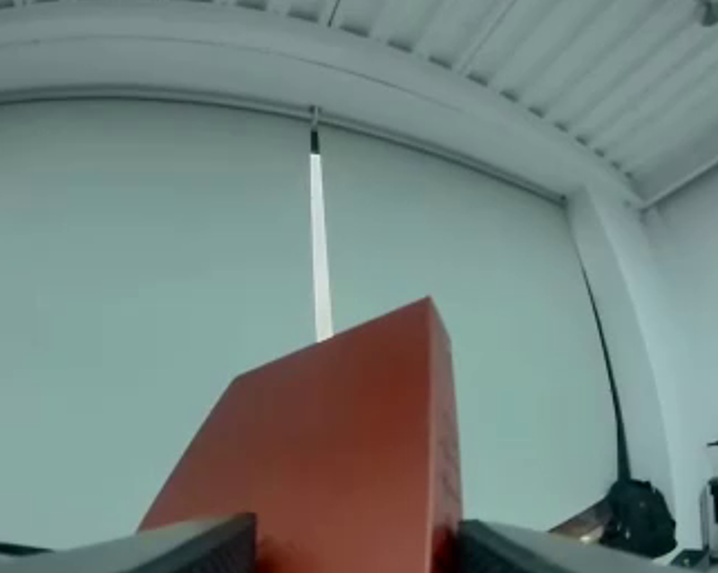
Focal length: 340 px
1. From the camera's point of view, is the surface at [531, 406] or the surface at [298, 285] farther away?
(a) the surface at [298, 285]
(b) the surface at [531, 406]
b
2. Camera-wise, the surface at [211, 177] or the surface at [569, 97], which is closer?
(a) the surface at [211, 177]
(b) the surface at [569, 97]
a
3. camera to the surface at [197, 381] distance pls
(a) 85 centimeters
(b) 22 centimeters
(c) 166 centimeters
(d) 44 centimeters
a
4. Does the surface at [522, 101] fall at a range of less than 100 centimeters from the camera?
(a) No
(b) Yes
a
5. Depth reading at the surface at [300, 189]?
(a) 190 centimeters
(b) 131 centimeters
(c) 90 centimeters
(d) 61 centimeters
b
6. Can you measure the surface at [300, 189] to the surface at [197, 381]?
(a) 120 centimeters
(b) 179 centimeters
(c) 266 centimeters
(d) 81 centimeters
d
